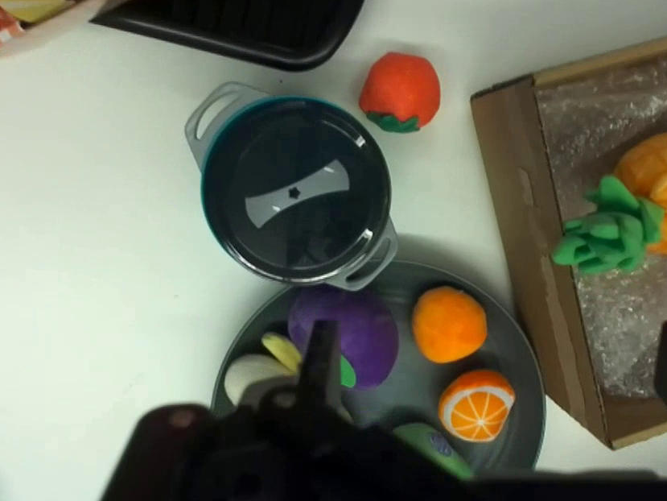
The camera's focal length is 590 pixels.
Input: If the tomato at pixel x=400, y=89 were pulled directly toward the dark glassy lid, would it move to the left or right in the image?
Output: left
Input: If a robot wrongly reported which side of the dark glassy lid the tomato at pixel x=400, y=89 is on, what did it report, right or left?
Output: left
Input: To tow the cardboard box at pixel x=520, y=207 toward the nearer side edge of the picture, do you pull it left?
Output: no
